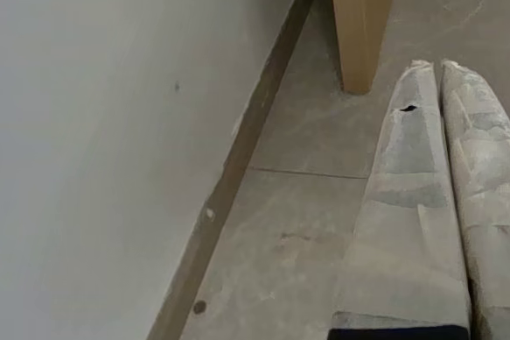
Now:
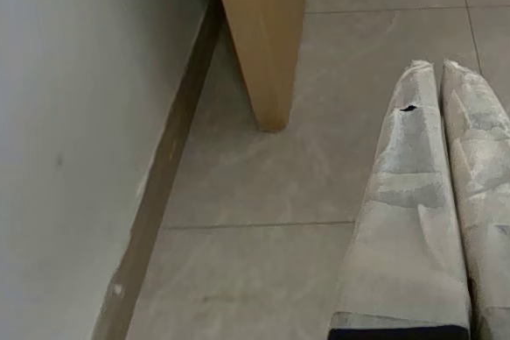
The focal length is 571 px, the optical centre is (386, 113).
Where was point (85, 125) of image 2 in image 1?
[199, 60]
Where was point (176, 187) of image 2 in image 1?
[264, 133]
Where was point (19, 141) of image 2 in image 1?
[151, 62]
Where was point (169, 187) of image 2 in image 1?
[258, 132]
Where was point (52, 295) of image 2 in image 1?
[160, 203]
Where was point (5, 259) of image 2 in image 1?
[130, 161]
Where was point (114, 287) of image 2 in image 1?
[206, 211]
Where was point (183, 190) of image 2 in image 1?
[270, 137]
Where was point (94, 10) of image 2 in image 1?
out of view
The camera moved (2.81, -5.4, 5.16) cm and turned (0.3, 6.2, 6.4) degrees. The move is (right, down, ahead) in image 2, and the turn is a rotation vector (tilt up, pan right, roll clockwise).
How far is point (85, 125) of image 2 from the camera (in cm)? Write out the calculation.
In image 1: (199, 60)
Lens distortion: small
With the camera's turn undone = (199, 60) rotated by (-0.3, -6.2, -6.4) degrees = (123, 86)
Shift in y = 86 - 125 = -39 px
Pixels from centre = 86 - 113 = -27 px
Depth = (focal length * move down - pixels from centre * move ahead) / shift = (571 * (-5.4) - (-27) * 5.16) / (-39) = (-3083.4 - (-139.32)) / (-39) = -2944.08 / (-39) = 75.5 cm
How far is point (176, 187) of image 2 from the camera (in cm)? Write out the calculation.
In image 1: (264, 133)
Lens distortion: small
With the camera's turn undone = (264, 133) rotated by (-0.3, -6.2, -6.4) degrees = (201, 154)
Shift in y = 154 - 187 = -33 px
Pixels from centre = 154 - 113 = 41 px
Depth = (focal length * move down - pixels from centre * move ahead) / shift = (571 * (-5.4) - 41 * 5.16) / (-33) = (-3083.4 - 211.56) / (-33) = -3294.96 / (-33) = 99.8 cm
